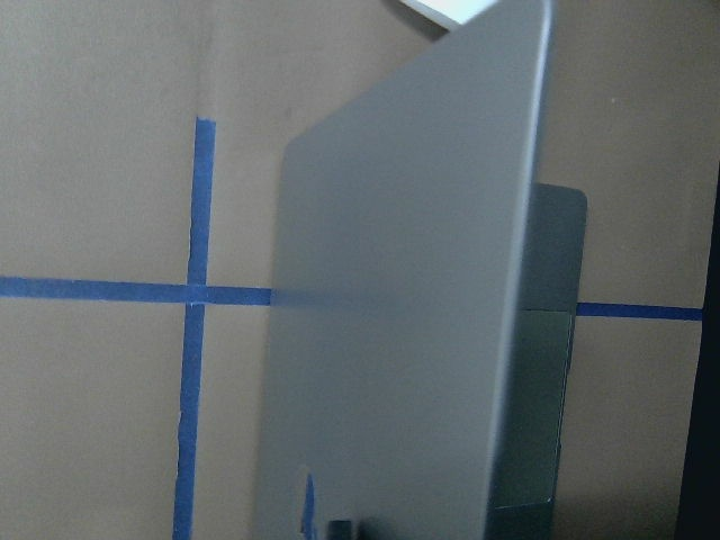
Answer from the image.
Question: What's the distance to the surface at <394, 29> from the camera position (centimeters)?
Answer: 31 cm

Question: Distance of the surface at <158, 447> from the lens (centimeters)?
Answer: 27 cm

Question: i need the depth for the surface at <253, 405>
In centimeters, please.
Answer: 29 cm

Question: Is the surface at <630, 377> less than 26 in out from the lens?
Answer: Yes

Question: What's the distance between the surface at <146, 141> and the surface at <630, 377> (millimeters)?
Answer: 369 mm

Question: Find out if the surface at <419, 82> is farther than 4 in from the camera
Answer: Yes

